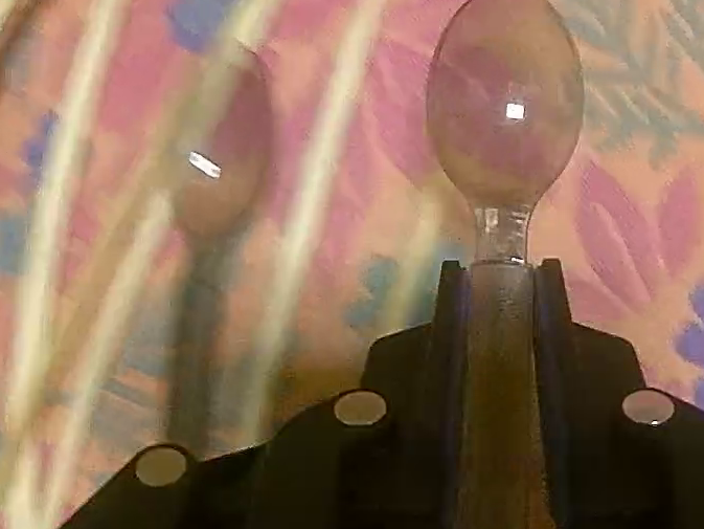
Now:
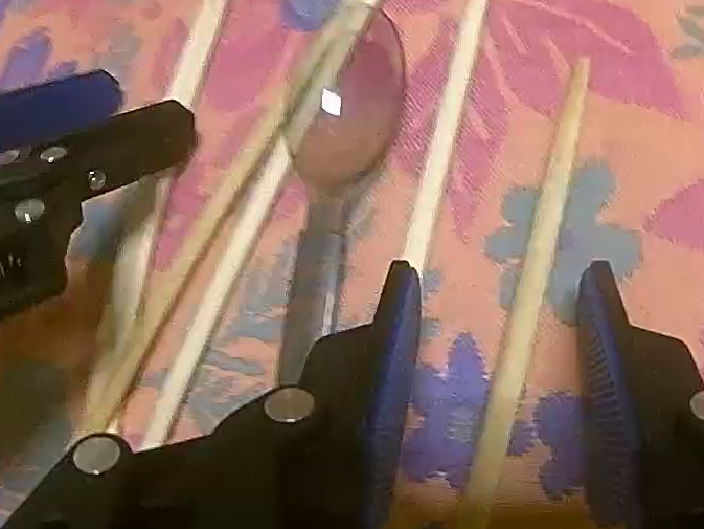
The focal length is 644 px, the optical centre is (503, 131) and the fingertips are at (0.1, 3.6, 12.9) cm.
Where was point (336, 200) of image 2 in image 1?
[210, 249]
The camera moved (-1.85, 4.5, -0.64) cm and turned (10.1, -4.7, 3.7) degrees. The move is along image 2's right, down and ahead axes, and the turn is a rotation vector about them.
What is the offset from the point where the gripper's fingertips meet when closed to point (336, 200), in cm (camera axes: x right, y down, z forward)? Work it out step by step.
In image 1: (210, 249)
Lens distortion: significant, but it mostly cancels in the depth
With the camera's turn undone = (210, 249) rotated by (-10.1, 4.7, -3.7) degrees = (270, 383)
Shift in y = 383 - 200 = 183 px
Pixels from centre = 383 - 131 = 252 px
Depth = (focal length * move down - pixels from centre * move ahead) / shift = (644 * 4.5 - 252 * (-0.64)) / 183 = (2898 - (-161.28)) / 183 = 3059.28 / 183 = 16.7 cm
Right of the camera: about -4.5 cm
Down from the camera: about 1.8 cm
Offset = (right, down, depth) - fingertips = (-4.5, 1.8, 16.7) - (0.1, 3.6, 12.9) = (-4.6, -1.8, 3.8) cm
Between the fingers? no
